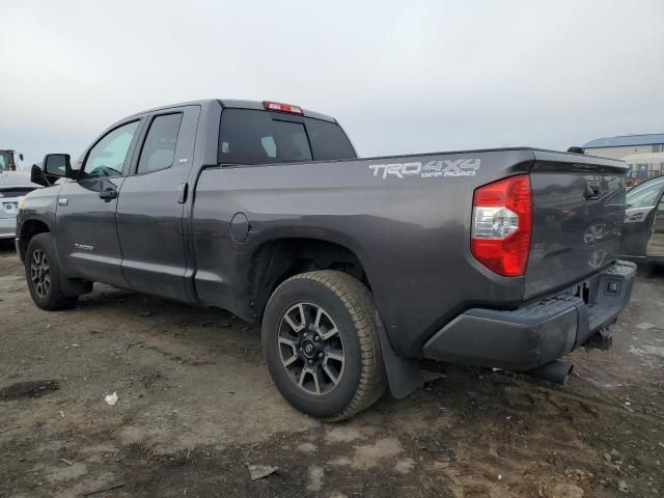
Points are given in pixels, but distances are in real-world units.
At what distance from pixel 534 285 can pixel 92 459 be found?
2.33 m

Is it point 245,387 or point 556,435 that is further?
point 245,387

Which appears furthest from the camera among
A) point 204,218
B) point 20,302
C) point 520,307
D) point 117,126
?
point 20,302

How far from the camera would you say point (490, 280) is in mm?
2127

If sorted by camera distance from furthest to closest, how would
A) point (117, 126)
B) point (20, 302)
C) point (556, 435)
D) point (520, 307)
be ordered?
point (20, 302) > point (117, 126) > point (556, 435) > point (520, 307)

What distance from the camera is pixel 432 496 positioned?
7.11 feet

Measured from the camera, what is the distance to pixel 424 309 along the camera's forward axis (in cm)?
234

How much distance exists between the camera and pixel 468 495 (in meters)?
2.17

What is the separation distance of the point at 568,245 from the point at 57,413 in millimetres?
3078

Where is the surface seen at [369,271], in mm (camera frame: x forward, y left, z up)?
(2510, -193, -114)

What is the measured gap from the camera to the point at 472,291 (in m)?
2.18

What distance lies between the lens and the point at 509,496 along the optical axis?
7.07 ft

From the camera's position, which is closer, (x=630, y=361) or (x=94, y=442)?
(x=94, y=442)

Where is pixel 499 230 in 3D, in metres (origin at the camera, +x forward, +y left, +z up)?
(2.11, -0.72, 0.08)

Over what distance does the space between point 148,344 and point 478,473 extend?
2.94 meters

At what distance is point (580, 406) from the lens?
118 inches

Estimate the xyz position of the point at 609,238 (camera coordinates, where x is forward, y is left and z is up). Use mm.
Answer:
(3016, -1698, 67)

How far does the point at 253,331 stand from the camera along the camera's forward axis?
4555mm

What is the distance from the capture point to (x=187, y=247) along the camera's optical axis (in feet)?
11.3

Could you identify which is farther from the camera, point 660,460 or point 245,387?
point 245,387

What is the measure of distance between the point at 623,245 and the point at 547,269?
478 cm

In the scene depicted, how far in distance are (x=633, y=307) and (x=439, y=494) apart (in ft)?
13.4

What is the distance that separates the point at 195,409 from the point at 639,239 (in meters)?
5.72
